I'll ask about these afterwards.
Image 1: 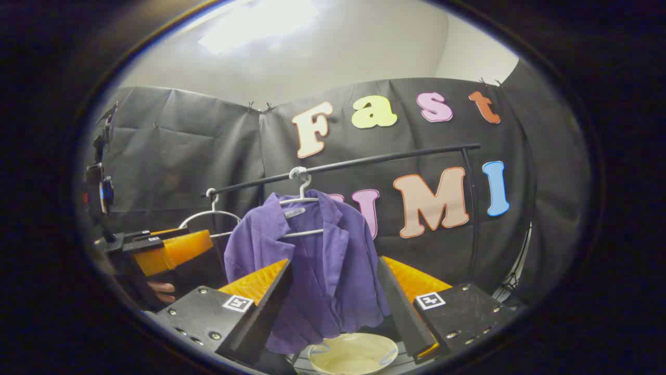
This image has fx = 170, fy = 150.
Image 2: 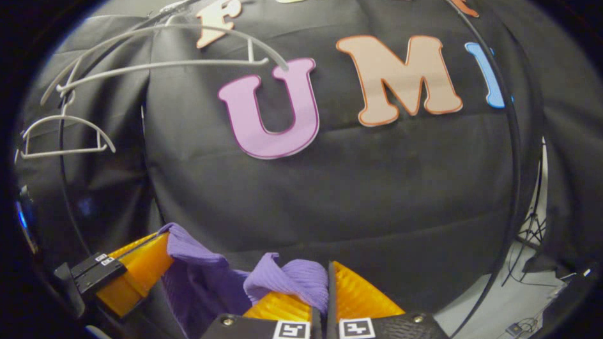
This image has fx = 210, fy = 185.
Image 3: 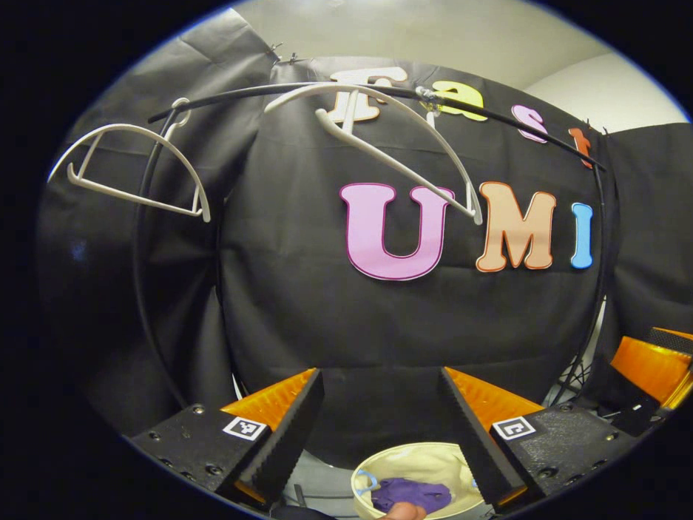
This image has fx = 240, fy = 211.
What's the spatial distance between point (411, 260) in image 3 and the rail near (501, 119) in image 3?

About 431 mm.

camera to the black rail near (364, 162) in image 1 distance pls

The black rail near (364, 162) in image 1 sits about 413 mm away.

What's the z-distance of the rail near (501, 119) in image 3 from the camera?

240 mm from the camera.

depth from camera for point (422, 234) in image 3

It's 581 mm away.

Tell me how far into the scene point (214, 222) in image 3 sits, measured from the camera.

It's 541 mm away.

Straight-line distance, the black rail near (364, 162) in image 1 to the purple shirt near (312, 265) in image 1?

About 344 mm apart.

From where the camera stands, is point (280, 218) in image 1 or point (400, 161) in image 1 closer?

Going with point (280, 218) in image 1.

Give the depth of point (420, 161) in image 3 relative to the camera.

Somewhere near 574 mm.

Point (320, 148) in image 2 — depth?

534 mm, roughly.

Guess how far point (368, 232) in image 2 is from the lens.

Looks like 518 mm.

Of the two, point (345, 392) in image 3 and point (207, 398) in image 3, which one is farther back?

It's point (345, 392) in image 3.

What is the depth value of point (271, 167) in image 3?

Depth: 584 mm.

